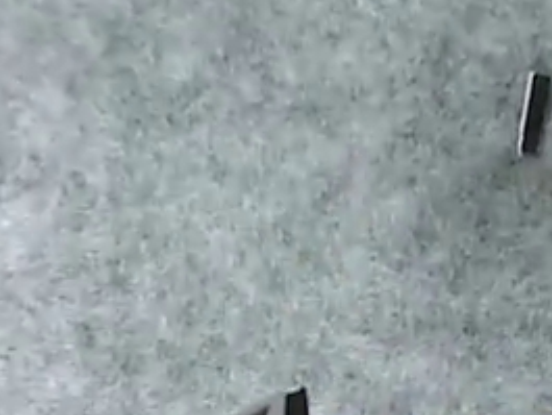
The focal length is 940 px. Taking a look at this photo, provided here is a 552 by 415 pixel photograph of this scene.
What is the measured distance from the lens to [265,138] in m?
0.203

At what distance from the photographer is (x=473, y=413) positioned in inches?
7.81

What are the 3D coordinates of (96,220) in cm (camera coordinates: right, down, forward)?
(-3.9, 0.3, 21.2)

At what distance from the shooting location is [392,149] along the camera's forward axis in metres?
0.198

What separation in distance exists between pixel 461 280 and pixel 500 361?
20 millimetres

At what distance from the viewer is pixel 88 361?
8.43 inches

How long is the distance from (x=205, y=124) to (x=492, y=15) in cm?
6.4

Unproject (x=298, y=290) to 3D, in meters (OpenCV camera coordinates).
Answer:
(0.005, 0.018, 0.205)

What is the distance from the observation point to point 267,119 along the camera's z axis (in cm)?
20.3

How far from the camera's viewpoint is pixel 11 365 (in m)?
0.218

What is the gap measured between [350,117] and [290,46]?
19 mm

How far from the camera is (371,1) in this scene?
196 mm

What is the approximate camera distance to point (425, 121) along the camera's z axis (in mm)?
195

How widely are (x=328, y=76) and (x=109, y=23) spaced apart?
0.047 m

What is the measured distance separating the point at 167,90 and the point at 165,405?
0.070m

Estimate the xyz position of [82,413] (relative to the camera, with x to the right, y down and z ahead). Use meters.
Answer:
(-0.044, 0.047, 0.216)

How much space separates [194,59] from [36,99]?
0.036m

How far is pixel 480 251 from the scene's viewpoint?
195 mm
